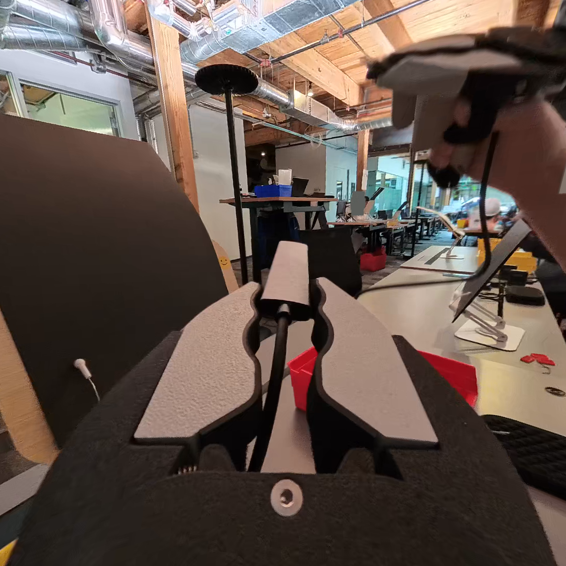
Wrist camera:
1. Depth to pixel x=457, y=313, please.
I'd say 0.775 m.
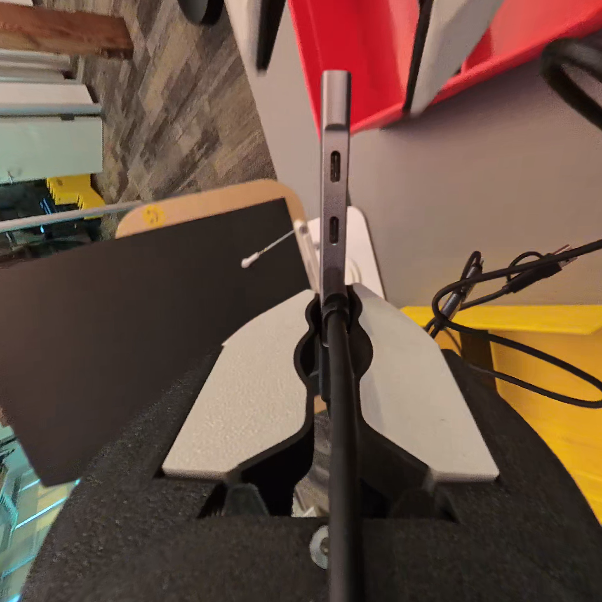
2. Depth to pixel x=43, y=3, please.
I'd say 3.823 m.
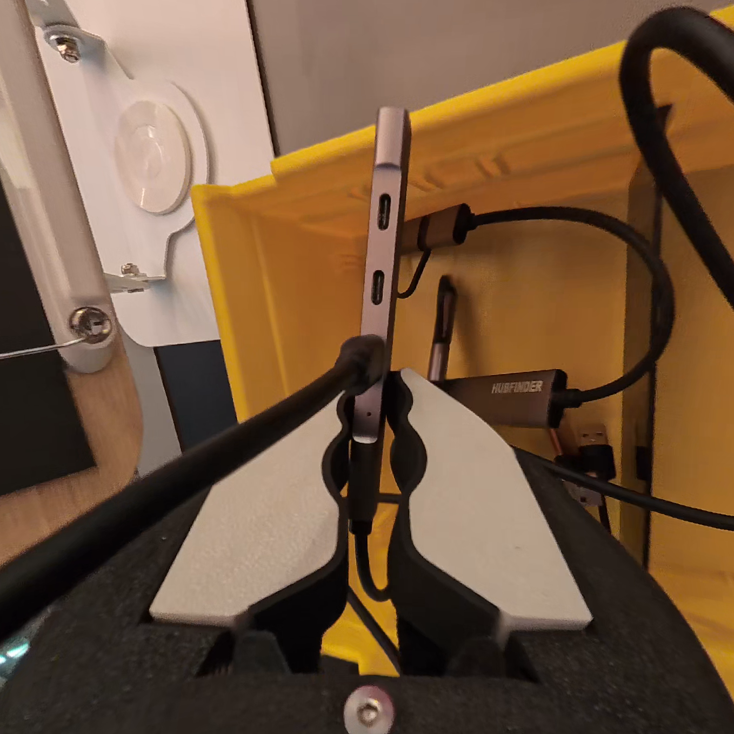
3. Depth to pixel x=52, y=128, please.
I'd say 0.135 m.
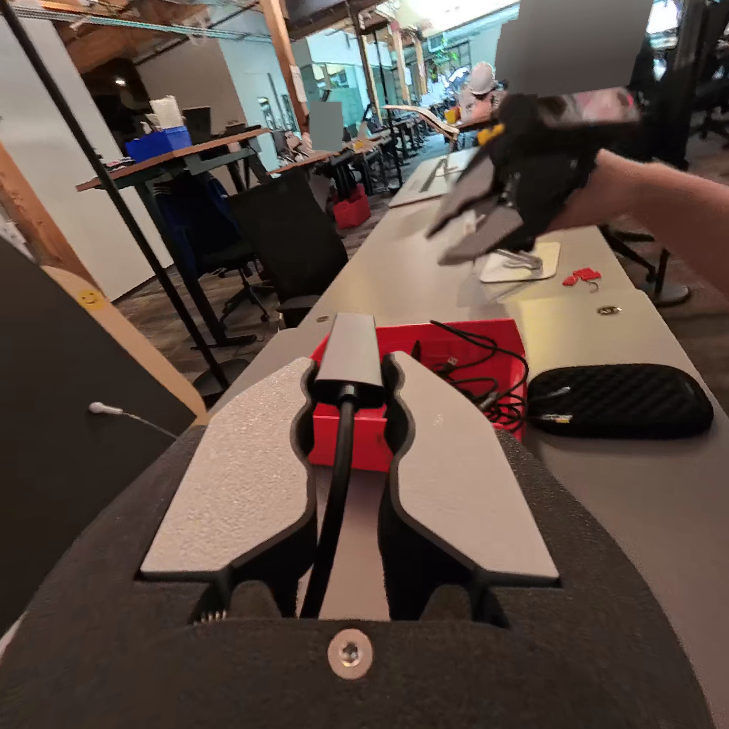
4. Depth to pixel x=682, y=410, please.
I'd say 0.430 m.
